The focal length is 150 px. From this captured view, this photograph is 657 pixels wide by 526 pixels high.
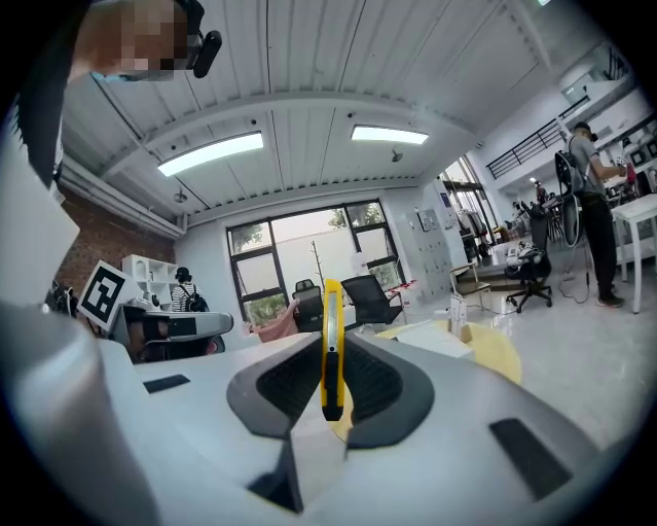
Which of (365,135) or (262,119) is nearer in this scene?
(262,119)

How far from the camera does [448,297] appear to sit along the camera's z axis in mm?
2516

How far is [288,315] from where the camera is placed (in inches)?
81.44

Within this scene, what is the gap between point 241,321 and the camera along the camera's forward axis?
267.6 centimetres

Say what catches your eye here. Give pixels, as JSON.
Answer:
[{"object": "knife", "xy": [331, 349]}]

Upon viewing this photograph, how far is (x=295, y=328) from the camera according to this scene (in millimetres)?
2171

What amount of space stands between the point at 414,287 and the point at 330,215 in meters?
2.379

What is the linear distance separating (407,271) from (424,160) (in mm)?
2544

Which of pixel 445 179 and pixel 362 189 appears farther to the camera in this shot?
pixel 445 179

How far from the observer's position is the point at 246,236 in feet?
10.239

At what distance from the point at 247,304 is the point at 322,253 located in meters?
1.895

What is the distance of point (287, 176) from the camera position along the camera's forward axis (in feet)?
8.228

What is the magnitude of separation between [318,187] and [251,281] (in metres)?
2.384

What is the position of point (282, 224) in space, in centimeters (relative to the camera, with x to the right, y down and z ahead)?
(-100.7, -82.5, 325.5)

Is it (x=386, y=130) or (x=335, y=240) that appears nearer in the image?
(x=386, y=130)

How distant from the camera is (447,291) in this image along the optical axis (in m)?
2.759

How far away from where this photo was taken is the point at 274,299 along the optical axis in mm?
3033

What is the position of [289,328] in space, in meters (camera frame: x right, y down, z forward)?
(-0.548, 0.925, 2.066)
